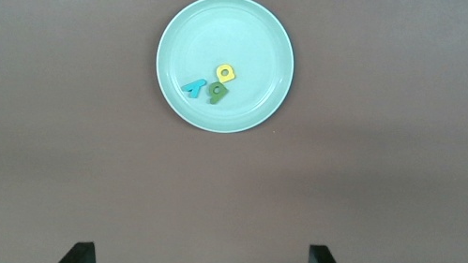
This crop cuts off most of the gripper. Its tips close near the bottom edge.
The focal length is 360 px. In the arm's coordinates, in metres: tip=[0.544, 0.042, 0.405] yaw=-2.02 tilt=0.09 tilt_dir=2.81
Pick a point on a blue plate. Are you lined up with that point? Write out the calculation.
Blue plate: pixel (219, 30)
Spot straight below the gripper: (216, 107)
Error right in the picture ≈ 0.007 m
Error up in the picture ≈ 0.115 m
Picture right, in the arm's axes = (cos(yaw), sin(yaw)) = (cos(-2.02), sin(-2.02)) = (-0.434, -0.901)
Picture up, in the arm's axes = (-sin(yaw), cos(yaw)) = (0.901, -0.434)
Move = error right * picture right + error up * picture up = 0.007 * (-0.434, -0.901) + 0.115 * (0.901, -0.434) = (0.101, -0.056) m
New position = tip + move = (0.544, 0.042) + (0.101, -0.056) = (0.645, -0.014) m
Length of the move = sqrt(0.101^2 + (-0.056)^2) = 0.115 m
Lined up (within 0.02 m)? 0.115 >= 0.02, so no
